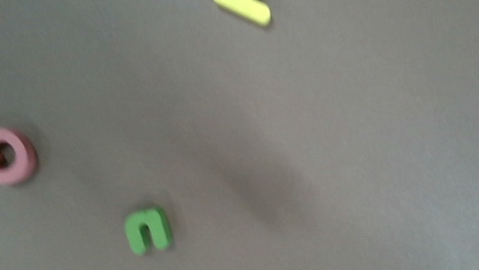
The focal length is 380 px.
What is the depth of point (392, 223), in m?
0.22
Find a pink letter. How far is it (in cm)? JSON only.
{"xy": [4, 155], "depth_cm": 22.6}
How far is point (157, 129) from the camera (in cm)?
21.9
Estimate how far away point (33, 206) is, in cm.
23.1
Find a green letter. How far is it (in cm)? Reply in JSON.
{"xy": [147, 229], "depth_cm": 22.5}
